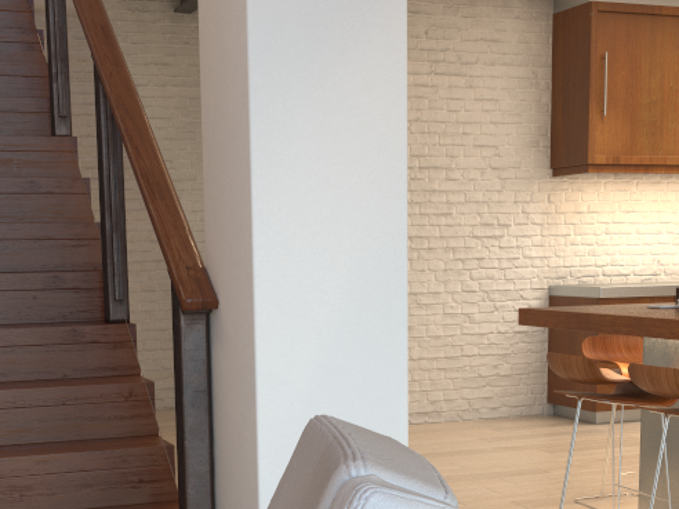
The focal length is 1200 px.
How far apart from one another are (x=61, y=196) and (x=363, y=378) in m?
2.22

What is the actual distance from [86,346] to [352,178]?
5.00 feet

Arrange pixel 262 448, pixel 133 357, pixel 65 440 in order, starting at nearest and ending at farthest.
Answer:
pixel 262 448, pixel 65 440, pixel 133 357

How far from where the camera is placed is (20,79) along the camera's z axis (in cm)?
574

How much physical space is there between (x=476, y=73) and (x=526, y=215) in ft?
3.29

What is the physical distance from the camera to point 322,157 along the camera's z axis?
3250 millimetres

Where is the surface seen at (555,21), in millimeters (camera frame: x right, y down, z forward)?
(1443, -1530, 8477)

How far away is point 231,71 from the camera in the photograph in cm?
331

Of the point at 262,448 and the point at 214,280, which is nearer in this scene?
the point at 262,448

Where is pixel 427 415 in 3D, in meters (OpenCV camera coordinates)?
(0.60, 1.10, 8.15)

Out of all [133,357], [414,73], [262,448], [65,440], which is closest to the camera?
[262,448]

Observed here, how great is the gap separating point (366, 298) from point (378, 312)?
2.1 inches

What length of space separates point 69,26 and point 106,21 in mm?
544

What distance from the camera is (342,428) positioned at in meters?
1.17

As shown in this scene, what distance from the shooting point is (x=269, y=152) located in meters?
3.20

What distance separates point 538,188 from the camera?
27.8ft

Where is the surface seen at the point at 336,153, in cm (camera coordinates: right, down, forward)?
(-1, -26, 326)

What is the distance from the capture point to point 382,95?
3.32 metres

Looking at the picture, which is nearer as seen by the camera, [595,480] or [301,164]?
[301,164]

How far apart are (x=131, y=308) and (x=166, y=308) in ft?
1.62

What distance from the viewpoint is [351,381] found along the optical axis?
328cm

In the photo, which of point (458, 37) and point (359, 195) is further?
point (458, 37)

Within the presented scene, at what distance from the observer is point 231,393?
3.38 meters
